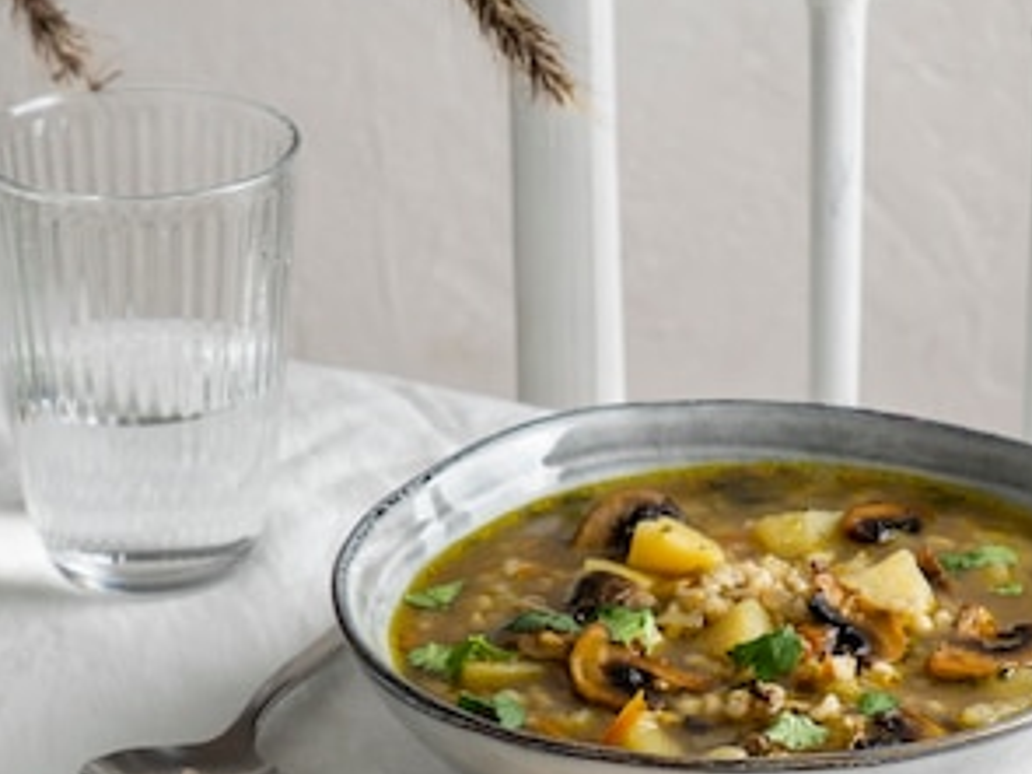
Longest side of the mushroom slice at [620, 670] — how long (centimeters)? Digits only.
3.2
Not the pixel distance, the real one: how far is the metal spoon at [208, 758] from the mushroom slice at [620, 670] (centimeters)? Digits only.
12.2
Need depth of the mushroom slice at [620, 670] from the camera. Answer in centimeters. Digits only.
101.4
